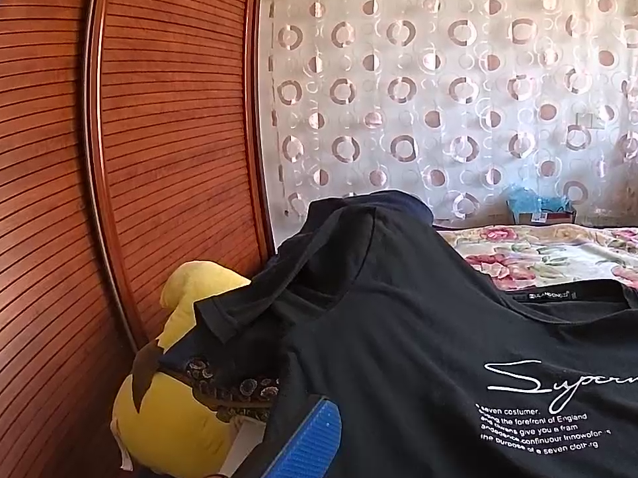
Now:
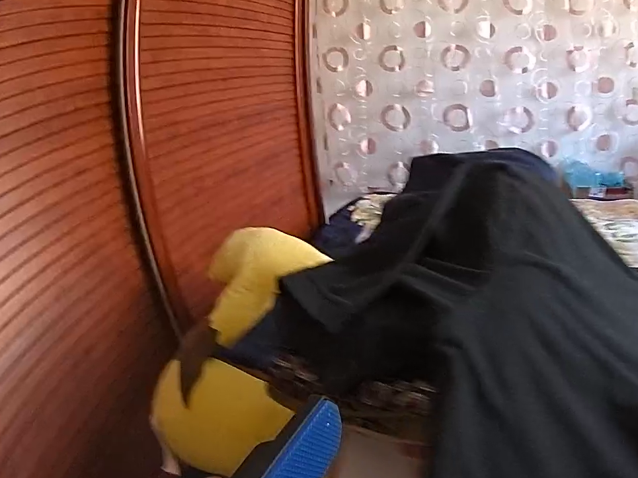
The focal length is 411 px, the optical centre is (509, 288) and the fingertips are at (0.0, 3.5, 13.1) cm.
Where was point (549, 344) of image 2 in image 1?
[377, 353]
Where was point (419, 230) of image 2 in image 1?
[294, 265]
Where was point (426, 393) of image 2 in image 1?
[278, 386]
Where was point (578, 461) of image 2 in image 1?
[380, 446]
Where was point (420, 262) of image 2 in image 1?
[293, 290]
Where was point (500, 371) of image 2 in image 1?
[327, 371]
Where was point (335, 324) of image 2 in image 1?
[225, 336]
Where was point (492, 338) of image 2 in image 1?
[325, 346]
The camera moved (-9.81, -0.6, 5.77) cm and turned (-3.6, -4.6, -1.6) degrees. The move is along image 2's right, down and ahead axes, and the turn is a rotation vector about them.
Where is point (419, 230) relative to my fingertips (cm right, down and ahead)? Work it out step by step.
In image 1: (294, 265)
Lens distortion: too large to triangulate
Depth by eye ≈ 28.8 cm
Right of the camera ≈ -6.5 cm
Down from the camera ≈ -4.2 cm
From the fingertips = (right, down, depth) - fingertips = (-6.5, -4.2, 28.8) - (0.0, 3.5, 13.1) = (-6.5, -7.7, 15.7) cm
Between the fingers? no
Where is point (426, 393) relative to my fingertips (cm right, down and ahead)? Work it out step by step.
In image 1: (278, 386)
Lens distortion: too large to triangulate
Depth by eye ≈ 20.7 cm
Right of the camera ≈ -4.3 cm
Down from the camera ≈ 5.4 cm
From the fingertips = (right, down, depth) - fingertips = (-4.3, 5.4, 20.7) - (0.0, 3.5, 13.1) = (-4.3, 1.9, 7.6) cm
Between the fingers? no
